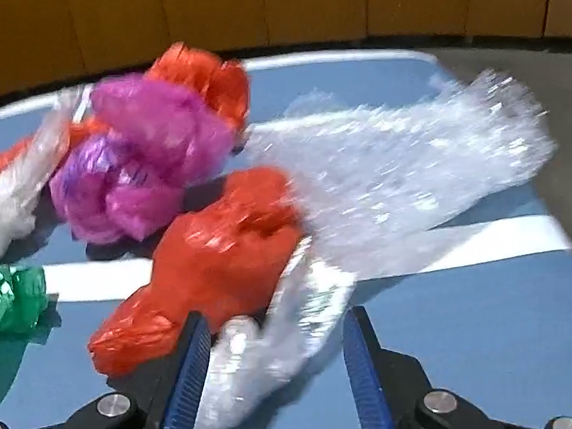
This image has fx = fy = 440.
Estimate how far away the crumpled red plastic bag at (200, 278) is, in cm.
19.1
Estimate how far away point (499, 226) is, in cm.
22.5
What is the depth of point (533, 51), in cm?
156.1
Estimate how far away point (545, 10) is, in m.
1.42
